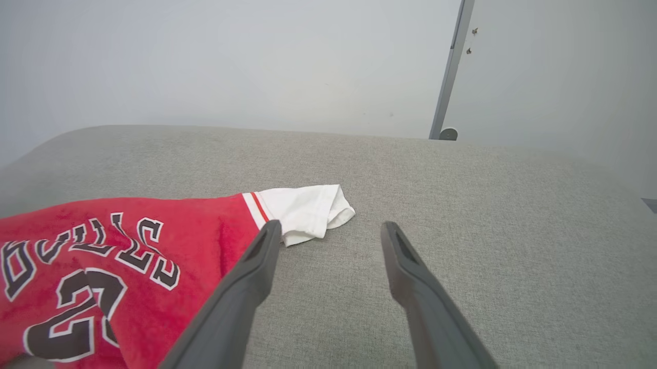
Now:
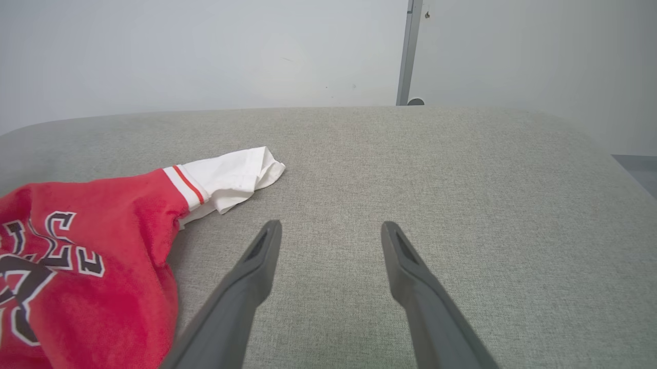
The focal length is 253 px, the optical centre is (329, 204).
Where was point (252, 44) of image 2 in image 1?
[297, 69]
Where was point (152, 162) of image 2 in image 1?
[204, 180]
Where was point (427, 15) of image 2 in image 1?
[468, 51]
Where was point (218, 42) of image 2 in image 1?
[265, 65]
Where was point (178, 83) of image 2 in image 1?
[223, 98]
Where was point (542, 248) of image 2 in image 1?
[578, 307]
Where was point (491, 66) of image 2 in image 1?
[529, 103]
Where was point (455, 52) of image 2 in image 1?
[493, 87]
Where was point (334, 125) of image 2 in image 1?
[373, 157]
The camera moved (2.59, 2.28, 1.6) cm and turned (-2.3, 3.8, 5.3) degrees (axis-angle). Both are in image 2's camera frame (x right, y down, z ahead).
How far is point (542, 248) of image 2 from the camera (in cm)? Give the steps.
Same point in image 1: (578, 307)
Lens distortion: too large to triangulate
Estimated depth ≈ 19.9 cm
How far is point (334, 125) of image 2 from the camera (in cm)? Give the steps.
Same point in image 1: (373, 157)
Lens distortion: small
Corrected for the turn = (373, 157) rotated by (2.3, -3.8, -5.3) degrees = (351, 144)
Shift in y = 144 - 125 = 19 px
Pixels from centre = 144 - 204 = -60 px
Depth = (focal length · move down - pixels from centre · move ahead) / shift = (253 · 2.28 - (-60) · 1.6) / 19 = (576.84 - (-96)) / 19 = 672.84 / 19 = 35.4 cm
